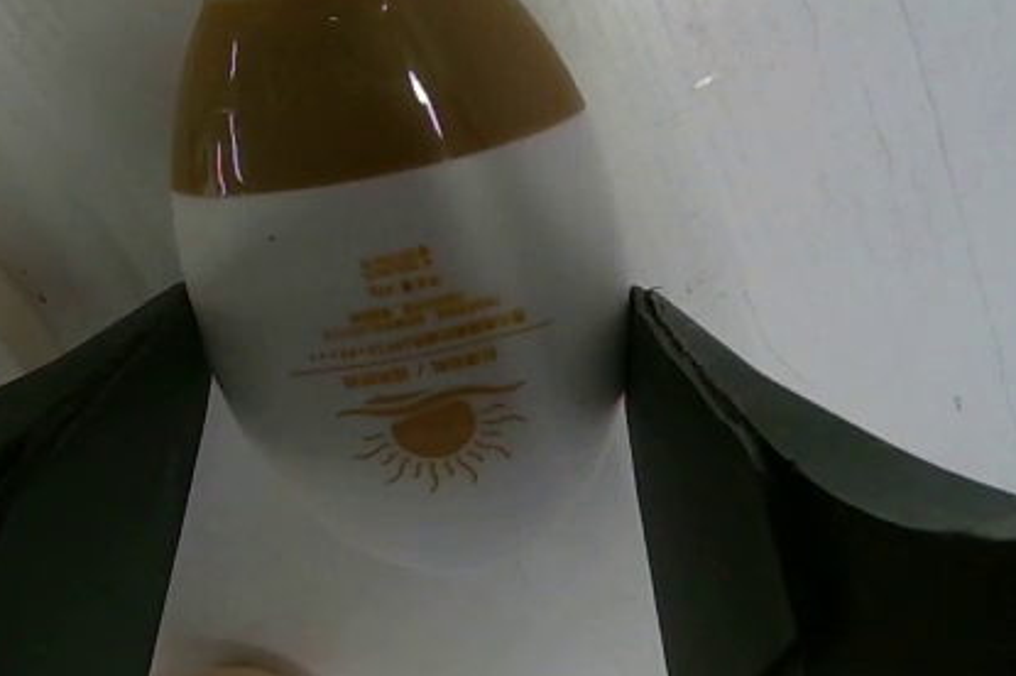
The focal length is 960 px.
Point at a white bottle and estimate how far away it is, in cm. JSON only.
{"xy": [400, 255], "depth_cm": 12.0}
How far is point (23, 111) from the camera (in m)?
0.136
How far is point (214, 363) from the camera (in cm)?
13.7
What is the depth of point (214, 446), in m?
0.160
